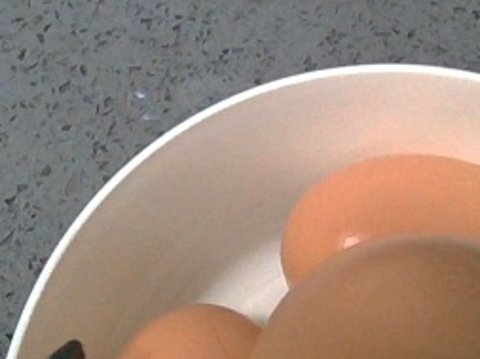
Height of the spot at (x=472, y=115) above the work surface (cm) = 4.4
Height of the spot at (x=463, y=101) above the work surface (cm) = 4.5
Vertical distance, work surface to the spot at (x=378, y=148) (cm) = 3.6
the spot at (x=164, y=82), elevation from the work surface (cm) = 0.0
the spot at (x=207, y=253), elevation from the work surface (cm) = 2.6
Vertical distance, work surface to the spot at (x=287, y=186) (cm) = 3.0
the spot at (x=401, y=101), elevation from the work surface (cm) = 4.4
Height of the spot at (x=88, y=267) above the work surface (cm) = 3.9
